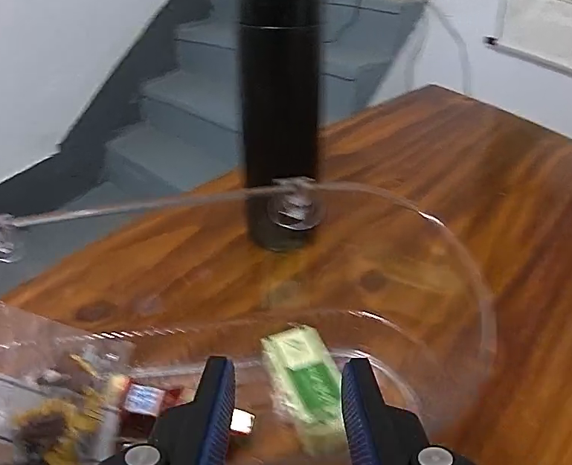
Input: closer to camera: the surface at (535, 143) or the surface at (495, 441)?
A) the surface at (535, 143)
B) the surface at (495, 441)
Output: B
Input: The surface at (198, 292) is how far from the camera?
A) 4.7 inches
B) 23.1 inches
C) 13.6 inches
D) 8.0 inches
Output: C
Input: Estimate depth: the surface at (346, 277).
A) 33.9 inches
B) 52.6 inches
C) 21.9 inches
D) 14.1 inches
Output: D
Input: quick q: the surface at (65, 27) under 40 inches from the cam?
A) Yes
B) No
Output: B
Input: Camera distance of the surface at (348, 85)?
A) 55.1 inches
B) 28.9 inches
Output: A
